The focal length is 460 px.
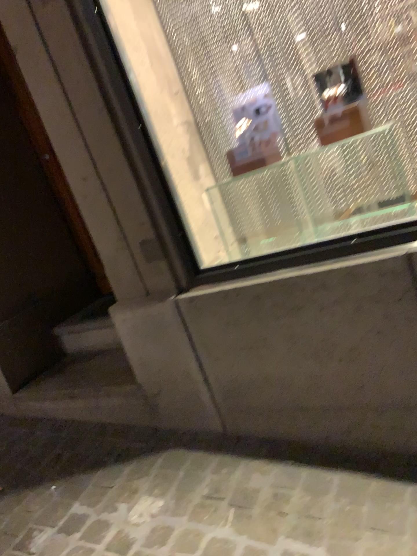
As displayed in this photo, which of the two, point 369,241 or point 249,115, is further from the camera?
point 249,115

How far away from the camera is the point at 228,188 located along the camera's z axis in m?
2.12

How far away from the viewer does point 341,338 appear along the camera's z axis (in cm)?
145

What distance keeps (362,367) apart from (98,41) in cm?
134

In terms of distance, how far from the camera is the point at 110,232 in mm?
1723

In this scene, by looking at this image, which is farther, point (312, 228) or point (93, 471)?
point (93, 471)

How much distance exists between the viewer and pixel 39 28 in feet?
5.07

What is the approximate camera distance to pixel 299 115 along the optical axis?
6.10 ft

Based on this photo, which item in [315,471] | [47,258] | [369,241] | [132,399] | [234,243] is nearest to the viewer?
[369,241]

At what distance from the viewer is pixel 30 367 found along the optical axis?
2.46m

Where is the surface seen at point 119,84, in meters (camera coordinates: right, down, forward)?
(-0.29, -0.61, 1.52)

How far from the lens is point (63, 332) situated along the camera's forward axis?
8.36 ft

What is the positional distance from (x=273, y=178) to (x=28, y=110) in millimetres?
1494

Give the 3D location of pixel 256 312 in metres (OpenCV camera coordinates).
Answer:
(0.16, 0.14, 1.56)

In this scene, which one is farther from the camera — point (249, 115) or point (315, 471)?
point (249, 115)

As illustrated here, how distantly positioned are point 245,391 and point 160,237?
2.10ft

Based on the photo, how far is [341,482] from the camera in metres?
1.38

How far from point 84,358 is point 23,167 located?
45.6 inches

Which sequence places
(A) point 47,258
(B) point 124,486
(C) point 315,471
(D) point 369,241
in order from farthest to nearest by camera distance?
(A) point 47,258
(B) point 124,486
(C) point 315,471
(D) point 369,241

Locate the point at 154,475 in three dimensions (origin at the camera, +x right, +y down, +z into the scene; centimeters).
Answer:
(-19, 71, 163)

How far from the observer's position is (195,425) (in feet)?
6.03

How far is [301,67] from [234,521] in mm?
1588

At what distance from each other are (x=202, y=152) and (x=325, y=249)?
86cm
